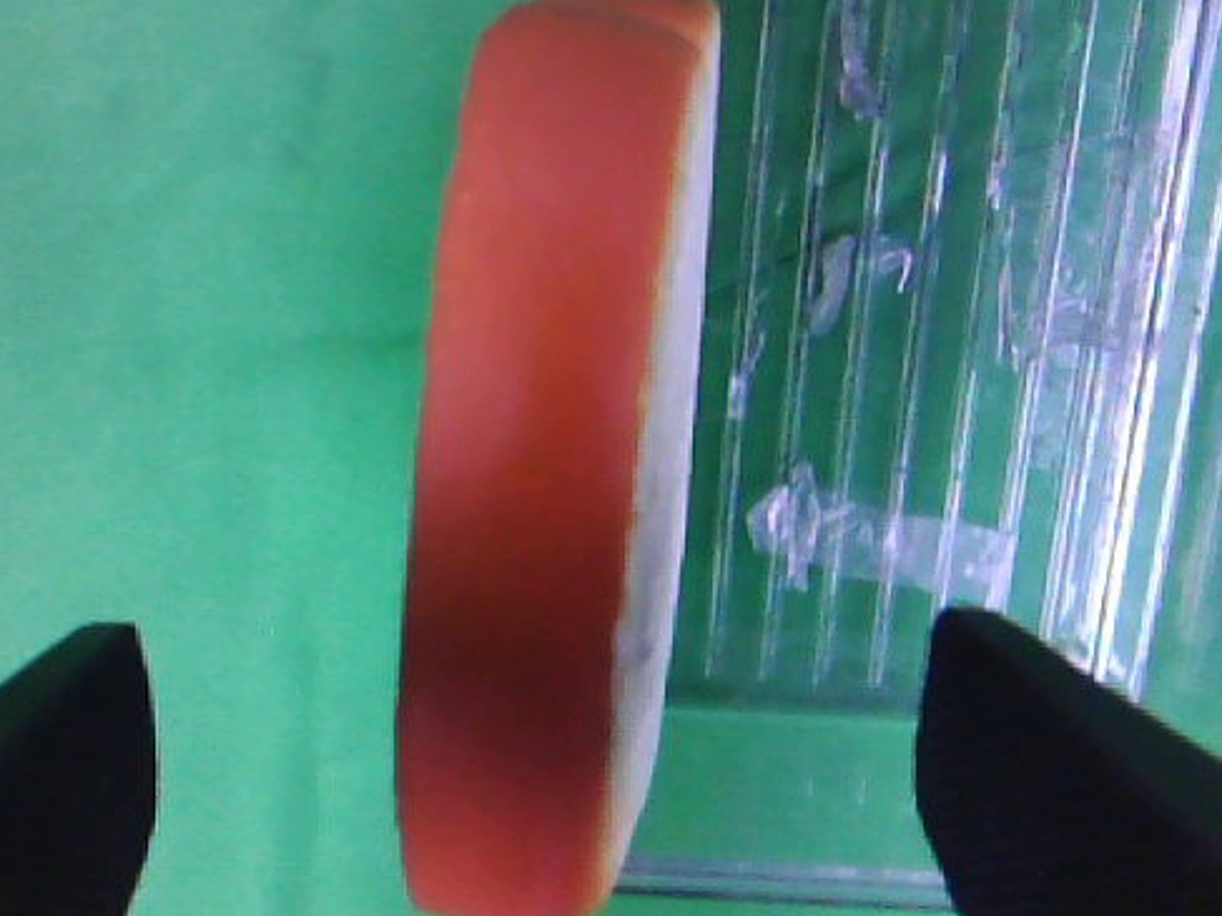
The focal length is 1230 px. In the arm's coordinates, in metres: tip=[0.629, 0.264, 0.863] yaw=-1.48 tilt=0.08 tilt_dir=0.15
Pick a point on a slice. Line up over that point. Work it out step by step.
Slice: at (550, 463)
Going straight down, the gripper lands at: (531, 704)
Offset right in the picture: about 0.002 m
Offset up in the picture: about 0.028 m
Picture right, in the arm's axes = (cos(yaw), sin(yaw)) = (cos(-1.48), sin(-1.48)) = (0.091, -0.996)
Picture up, in the arm's axes = (-sin(yaw), cos(yaw)) = (0.996, 0.091)
Move = offset right * picture right + offset up * picture up = 0.002 * (0.091, -0.996) + 0.028 * (0.996, 0.091) = (0.028, 0.001) m
Goal = tip + move = (0.629, 0.264) + (0.028, 0.001) = (0.657, 0.265) m
Distance to move = sqrt(0.028^2 + 0.001^2) = 0.028 m
Already lined up (within 0.02 m)? 0.028 >= 0.02, so no
